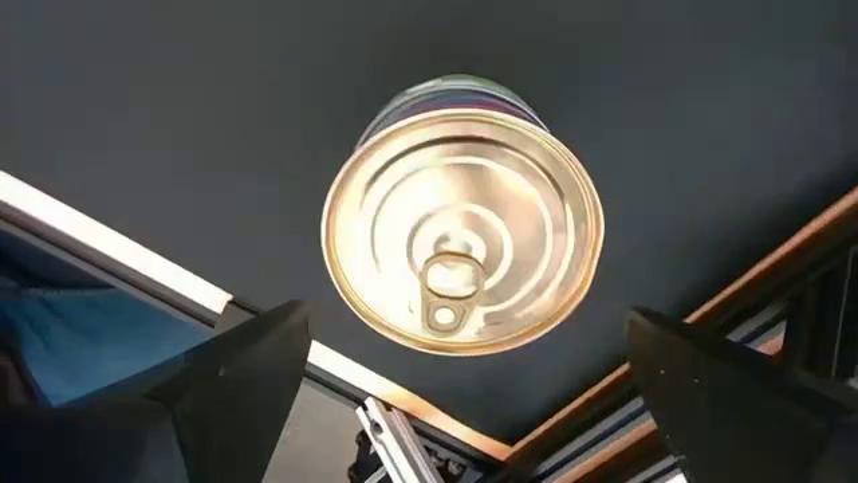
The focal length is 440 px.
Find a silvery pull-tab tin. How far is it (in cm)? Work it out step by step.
Position in the image: (463, 223)
Endpoints: (366, 322), (552, 136)
Apparent span = √((552 - 366)² + (322 - 136)²) = 263 px
Physical span ≈ 8.3 cm
Depth = focal length · physical span / apparent span = 440 · 8.3 / 263 = 13.9 cm
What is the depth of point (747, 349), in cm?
8.0
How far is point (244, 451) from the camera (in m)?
0.075
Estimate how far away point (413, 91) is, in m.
0.172
